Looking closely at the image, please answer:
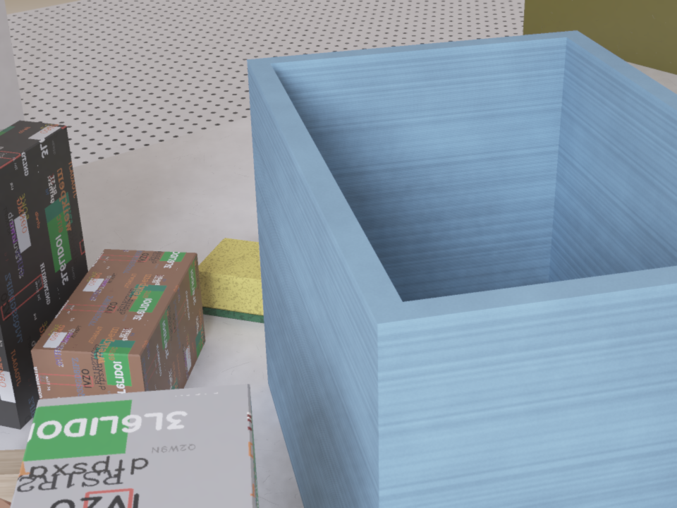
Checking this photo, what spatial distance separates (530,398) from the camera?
37.4cm

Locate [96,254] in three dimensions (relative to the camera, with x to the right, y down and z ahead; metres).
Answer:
(-0.199, 0.000, 0.881)

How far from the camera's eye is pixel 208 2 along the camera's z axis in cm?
513.3

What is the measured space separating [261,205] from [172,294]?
0.304ft

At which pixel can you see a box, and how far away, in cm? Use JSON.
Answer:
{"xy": [125, 327], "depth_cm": 63.7}

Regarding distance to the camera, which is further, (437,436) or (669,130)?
(669,130)

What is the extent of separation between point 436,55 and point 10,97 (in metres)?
3.24

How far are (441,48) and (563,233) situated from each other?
0.14 metres

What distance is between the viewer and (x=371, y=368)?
1.199ft

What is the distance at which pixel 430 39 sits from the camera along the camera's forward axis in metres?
4.48

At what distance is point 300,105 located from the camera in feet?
2.02

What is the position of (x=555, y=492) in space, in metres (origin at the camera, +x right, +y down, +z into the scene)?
(0.080, 0.088, 0.397)

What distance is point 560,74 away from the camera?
64.2 cm

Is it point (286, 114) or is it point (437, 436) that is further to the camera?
point (286, 114)

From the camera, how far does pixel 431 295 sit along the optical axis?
2.270 ft

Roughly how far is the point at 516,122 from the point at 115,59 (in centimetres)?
388.9

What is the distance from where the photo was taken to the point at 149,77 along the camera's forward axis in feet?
13.49

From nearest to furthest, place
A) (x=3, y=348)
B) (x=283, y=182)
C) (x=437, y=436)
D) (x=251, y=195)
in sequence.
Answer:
1. (x=437, y=436)
2. (x=283, y=182)
3. (x=3, y=348)
4. (x=251, y=195)
